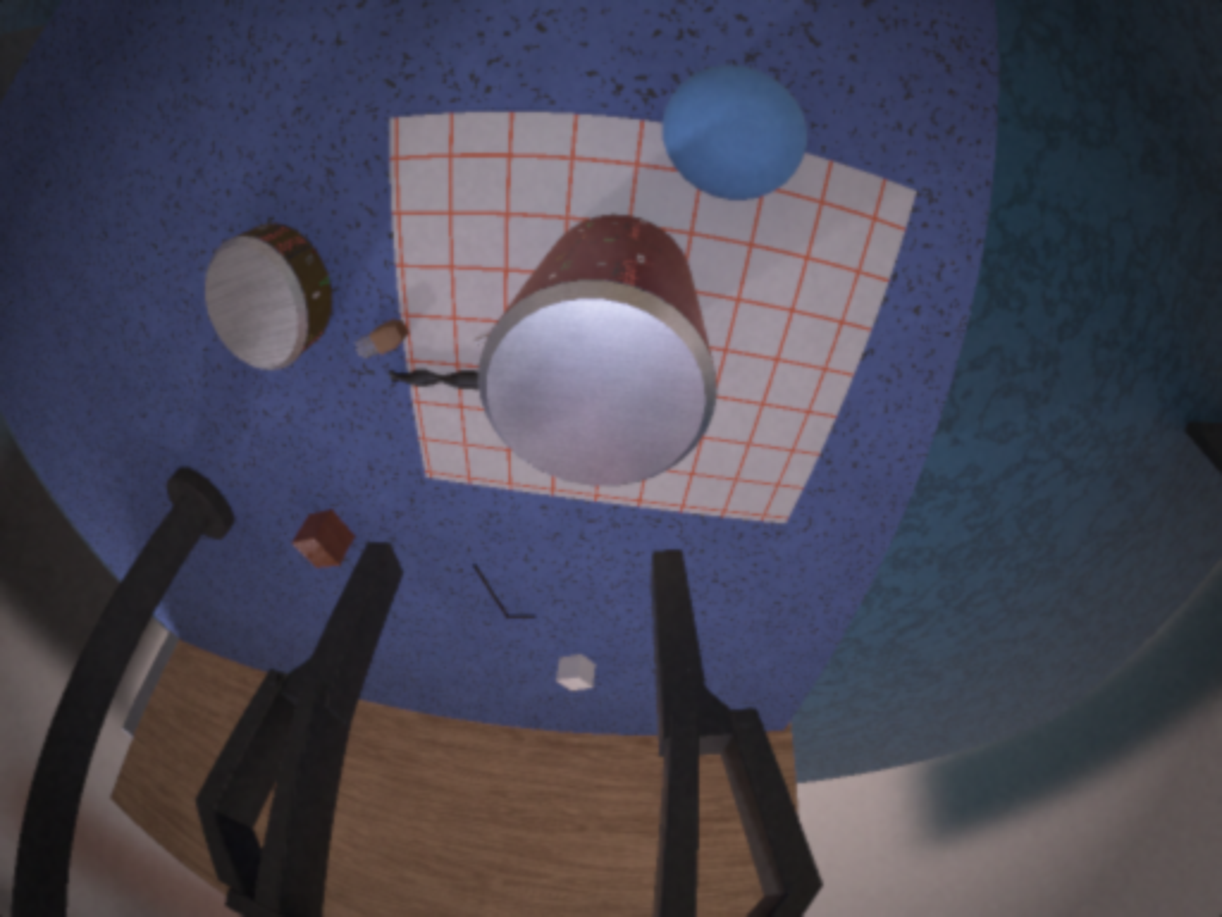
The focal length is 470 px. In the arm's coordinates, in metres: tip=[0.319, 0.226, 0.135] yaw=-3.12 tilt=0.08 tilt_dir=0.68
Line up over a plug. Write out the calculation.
Plug: at (383, 337)
Going straight down, the gripper lands at: (571, 369)
Error right in the picture: about -0.102 m
Error up in the picture: about 0.029 m
Picture right, in the arm's axes = (cos(yaw), sin(yaw)) = (cos(-3.12), sin(-3.12)) = (-1.000, -0.022)
Picture up, in the arm's axes = (-sin(yaw), cos(yaw)) = (0.022, -1.000)
Move = error right * picture right + error up * picture up = -0.102 * (-1.000, -0.022) + 0.029 * (0.022, -1.000) = (0.103, -0.027) m
Goal = tip + move = (0.319, 0.226) + (0.103, -0.027) = (0.422, 0.199) m
Distance to move = sqrt(0.103^2 + (-0.027)^2) = 0.106 m
Lined up already (within 0.02 m)? 0.106 >= 0.02, so no
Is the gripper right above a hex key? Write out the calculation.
Hex key: at (497, 598)
Going straight down, the gripper lands at: (571, 369)
Error right in the picture: about -0.084 m
Error up in the picture: about -0.233 m
Picture right, in the arm's axes = (cos(yaw), sin(yaw)) = (cos(-3.12), sin(-3.12)) = (-1.000, -0.022)
Picture up, in the arm's axes = (-sin(yaw), cos(yaw)) = (0.022, -1.000)
Move = error right * picture right + error up * picture up = -0.084 * (-1.000, -0.022) + (-0.233) * (0.022, -1.000) = (0.079, 0.235) m
Goal = tip + move = (0.319, 0.226) + (0.079, 0.235) = (0.398, 0.461) m
Distance to move = sqrt(0.079^2 + 0.235^2) = 0.248 m
Lined up (within 0.02 m)? 0.248 >= 0.02, so no
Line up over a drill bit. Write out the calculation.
Drill bit: at (433, 378)
Going straight down, the gripper lands at: (571, 369)
Error right in the picture: about -0.080 m
Error up in the picture: about -0.001 m
Picture right, in the arm's axes = (cos(yaw), sin(yaw)) = (cos(-3.12), sin(-3.12)) = (-1.000, -0.022)
Picture up, in the arm's axes = (-sin(yaw), cos(yaw)) = (0.022, -1.000)
Move = error right * picture right + error up * picture up = -0.080 * (-1.000, -0.022) + (-0.001) * (0.022, -1.000) = (0.080, 0.003) m
Goal = tip + move = (0.319, 0.226) + (0.080, 0.003) = (0.399, 0.229) m
Distance to move = sqrt(0.080^2 + 0.003^2) = 0.080 m
Lined up already (within 0.02 m)? 0.080 >= 0.02, so no
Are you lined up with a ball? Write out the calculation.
Ball: at (733, 132)
Going straight down, the gripper lands at: (571, 369)
Error right in the picture: about 0.069 m
Error up in the picture: about 0.128 m
Picture right, in the arm's axes = (cos(yaw), sin(yaw)) = (cos(-3.12), sin(-3.12)) = (-1.000, -0.022)
Picture up, in the arm's axes = (-sin(yaw), cos(yaw)) = (0.022, -1.000)
Move = error right * picture right + error up * picture up = 0.069 * (-1.000, -0.022) + 0.128 * (0.022, -1.000) = (-0.066, -0.130) m
Goal = tip + move = (0.319, 0.226) + (-0.066, -0.130) = (0.253, 0.096) m
Distance to move = sqrt((-0.066)^2 + (-0.130)^2) = 0.146 m
Lined up (within 0.02 m)? 0.146 >= 0.02, so no
